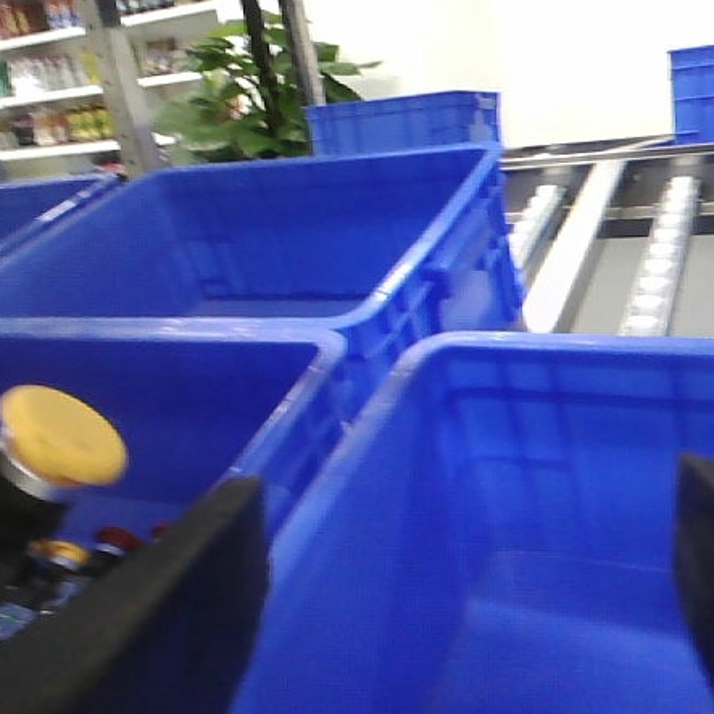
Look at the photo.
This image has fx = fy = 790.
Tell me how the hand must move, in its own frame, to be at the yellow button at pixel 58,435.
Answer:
Left 13.2 centimetres / down 5.9 centimetres / forward 13.4 centimetres.
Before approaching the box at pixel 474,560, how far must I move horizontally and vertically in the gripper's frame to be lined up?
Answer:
Right 1.0 centimetres / down 23.2 centimetres.
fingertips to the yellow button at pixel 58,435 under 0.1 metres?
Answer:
No.
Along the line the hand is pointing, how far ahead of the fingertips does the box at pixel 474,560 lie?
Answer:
28.9 centimetres.
